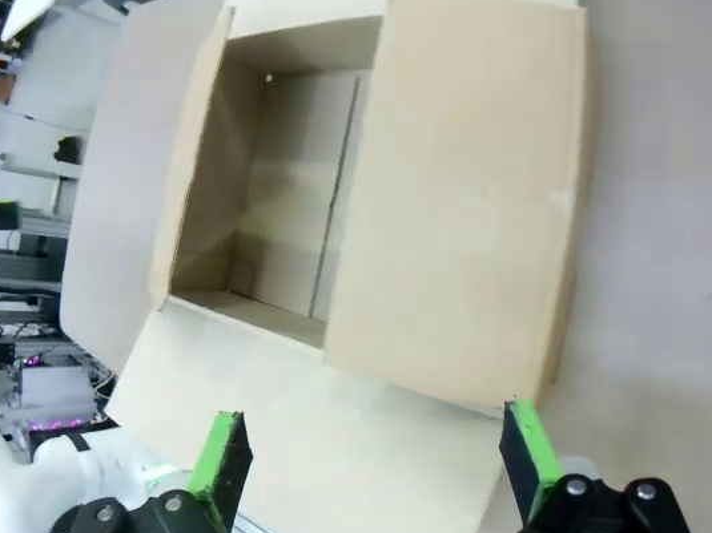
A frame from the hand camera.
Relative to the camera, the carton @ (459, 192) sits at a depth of 26cm.
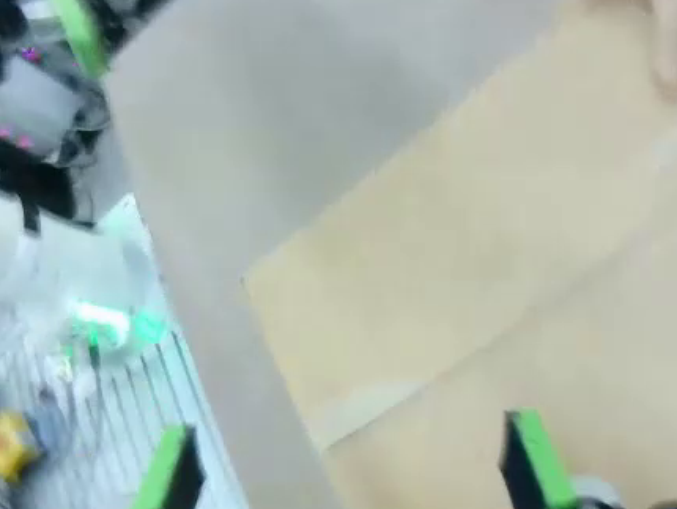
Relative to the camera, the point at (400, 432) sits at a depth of 27cm.
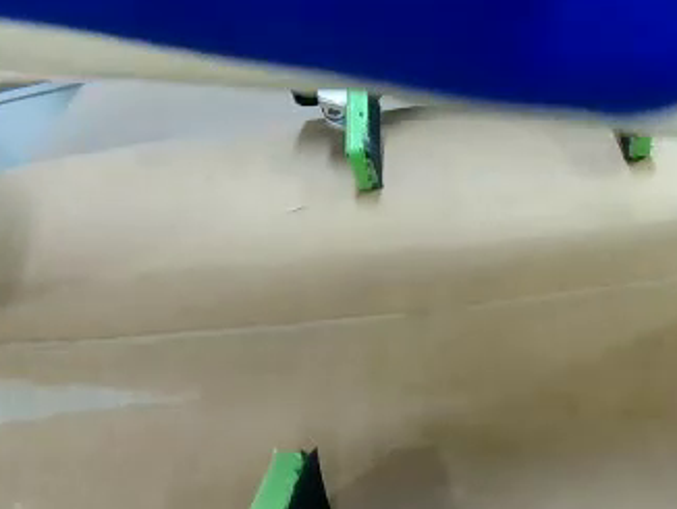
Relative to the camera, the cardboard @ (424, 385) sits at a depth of 19cm.
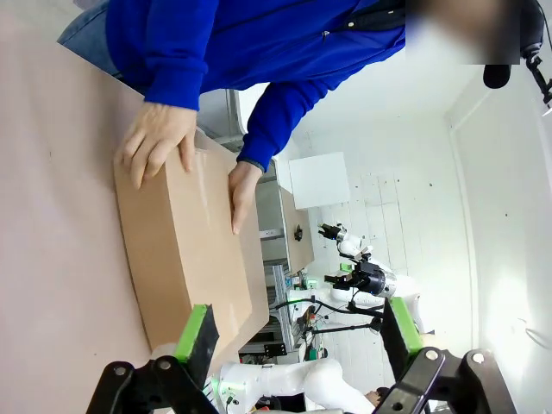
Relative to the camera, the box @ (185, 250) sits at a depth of 45cm.
